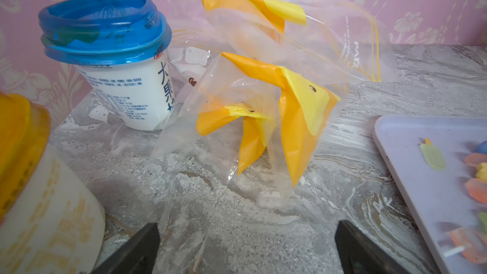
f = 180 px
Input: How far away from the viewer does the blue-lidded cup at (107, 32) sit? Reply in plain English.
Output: I'd say 13.7 centimeters.
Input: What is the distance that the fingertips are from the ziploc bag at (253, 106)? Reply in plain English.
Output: Approximately 8.7 centimeters.
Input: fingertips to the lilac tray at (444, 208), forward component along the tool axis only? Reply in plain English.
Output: About 4.8 centimeters, forward only.
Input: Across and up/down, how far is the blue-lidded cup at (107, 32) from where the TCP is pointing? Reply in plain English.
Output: That's 10.5 centimeters to the left and 8.4 centimeters up.
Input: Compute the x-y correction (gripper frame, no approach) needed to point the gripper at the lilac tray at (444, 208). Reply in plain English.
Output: The in-plane displacement from the gripper axis to the lilac tray at (444, 208) amounts to 16.8 centimeters to the right and 4.2 centimeters down.
